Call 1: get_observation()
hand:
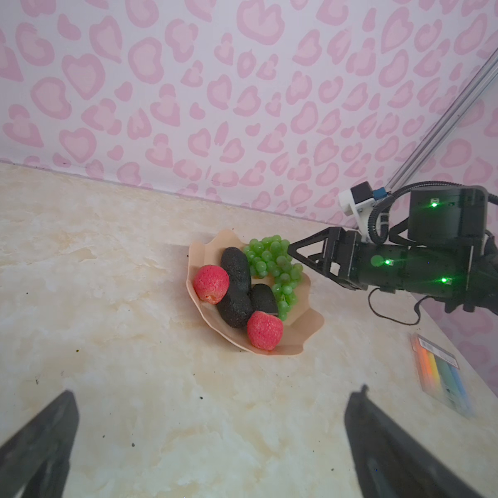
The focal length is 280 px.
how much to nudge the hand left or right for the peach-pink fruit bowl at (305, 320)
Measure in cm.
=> right: 17.1
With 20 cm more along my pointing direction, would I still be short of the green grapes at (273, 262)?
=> Yes.
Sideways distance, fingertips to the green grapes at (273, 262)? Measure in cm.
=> right: 12.6
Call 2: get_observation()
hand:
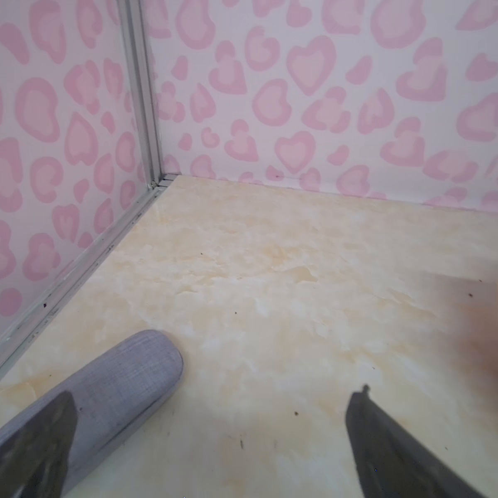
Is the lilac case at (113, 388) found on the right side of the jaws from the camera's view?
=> No.
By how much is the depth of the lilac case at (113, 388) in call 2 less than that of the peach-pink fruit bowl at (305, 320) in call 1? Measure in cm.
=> 26.7
